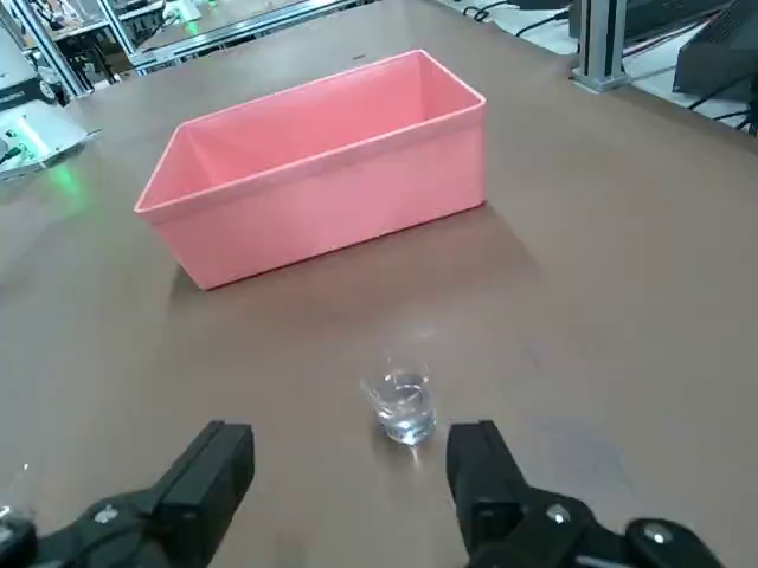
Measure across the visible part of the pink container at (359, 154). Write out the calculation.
True span ≈ 30.4 cm
Opposite edges: (145, 220), (484, 116)
Span in pixels = √((484 - 145)² + (220 - 116)²) = 355 px
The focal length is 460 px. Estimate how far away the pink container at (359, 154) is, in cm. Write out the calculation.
Distance = focal length · true span / span in pixels = 460 · 30.4 / 355 = 39.4 cm
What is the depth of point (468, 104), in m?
0.430
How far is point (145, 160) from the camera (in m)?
0.838
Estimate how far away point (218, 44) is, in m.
2.035
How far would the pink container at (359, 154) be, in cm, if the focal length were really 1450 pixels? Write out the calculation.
Distance = focal length · true span / span in pixels = 1450 · 30.4 / 355 = 124.2 cm
